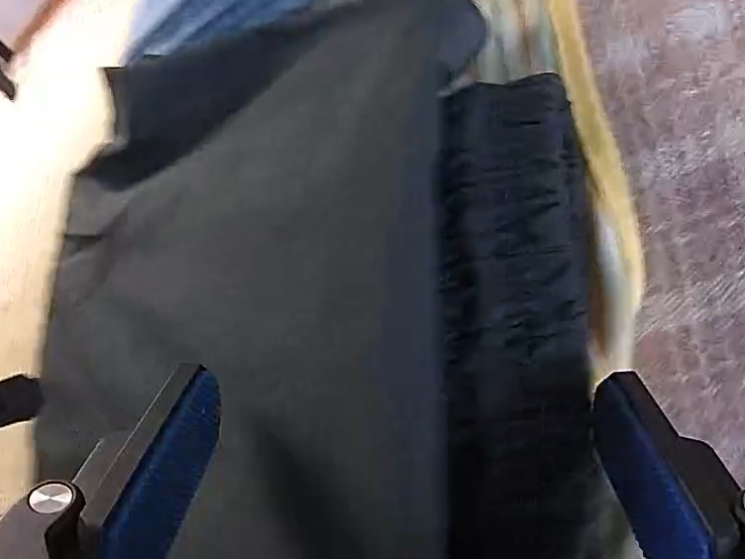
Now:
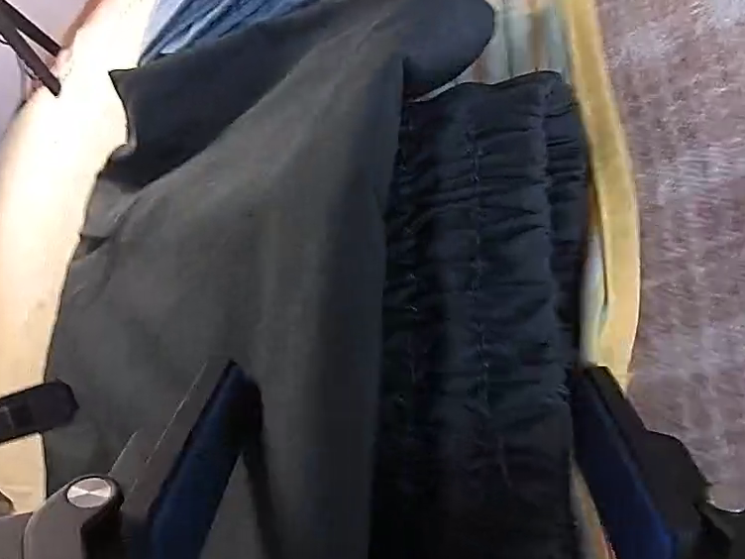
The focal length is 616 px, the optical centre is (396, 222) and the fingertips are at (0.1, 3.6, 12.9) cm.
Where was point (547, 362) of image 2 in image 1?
[574, 316]
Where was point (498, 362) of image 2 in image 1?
[532, 317]
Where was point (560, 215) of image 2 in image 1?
[572, 194]
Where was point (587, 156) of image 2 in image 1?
[580, 146]
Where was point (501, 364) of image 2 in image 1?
[534, 319]
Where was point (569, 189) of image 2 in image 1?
[574, 173]
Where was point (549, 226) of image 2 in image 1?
[567, 203]
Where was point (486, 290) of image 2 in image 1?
[516, 258]
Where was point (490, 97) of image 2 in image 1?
[503, 94]
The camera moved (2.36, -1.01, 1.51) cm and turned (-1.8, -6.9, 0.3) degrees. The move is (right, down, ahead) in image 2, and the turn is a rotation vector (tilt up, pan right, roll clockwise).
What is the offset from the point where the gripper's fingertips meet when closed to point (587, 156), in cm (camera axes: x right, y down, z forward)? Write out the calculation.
In image 1: (580, 146)
Lens distortion: small
With the camera's turn undone = (580, 146) rotated by (1.8, 6.9, -0.3) degrees = (665, 121)
Shift in x = 665 - 587 = 78 px
Pixels from centre = 665 - 396 = 269 px
Depth = (focal length * move right - pixels from centre * move ahead) / shift = (616 * 2.36 - 269 * 1.51) / 78 = (1453.76 - 406.19) / 78 = 1047.57 / 78 = 13.4 cm
Right of the camera ~ 4.3 cm
Down from the camera ~ -1.5 cm
From the fingertips = (right, down, depth) - fingertips = (4.3, -1.5, 13.4) - (0.1, 3.6, 12.9) = (4.2, -5.1, 0.5) cm
Between the fingers? no
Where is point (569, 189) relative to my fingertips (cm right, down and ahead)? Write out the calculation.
In image 1: (574, 173)
Lens distortion: small
With the camera's turn undone = (574, 173) rotated by (1.8, 6.9, -0.3) degrees = (658, 150)
Shift in x = 658 - 569 = 89 px
Pixels from centre = 658 - 396 = 262 px
Depth = (focal length * move right - pixels from centre * move ahead) / shift = (616 * 2.36 - 262 * 1.51) / 89 = (1453.76 - 395.62) / 89 = 1058.14 / 89 = 11.9 cm
Right of the camera = (x - centre x) * depth / focal length = (569 - 396) * 11.9 / 616 = 3.3 cm
Down from the camera = (y - centre y) * depth / focal length = (189 - 222) * 11.9 / 616 = -0.6 cm
From the fingertips = (right, down, depth) - fingertips = (3.3, -0.6, 11.9) - (0.1, 3.6, 12.9) = (3.2, -4.2, -1.0) cm
Between the fingers? no
